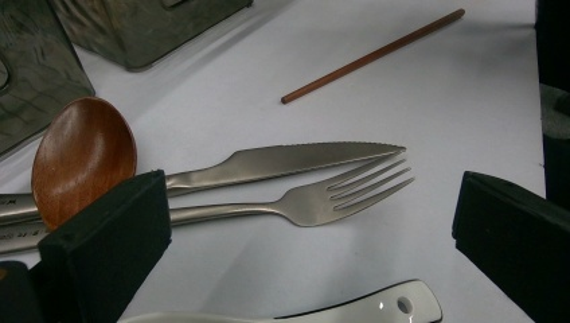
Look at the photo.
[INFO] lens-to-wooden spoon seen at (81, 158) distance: 134 mm
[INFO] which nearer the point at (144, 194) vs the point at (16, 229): the point at (144, 194)
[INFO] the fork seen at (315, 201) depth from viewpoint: 146 mm
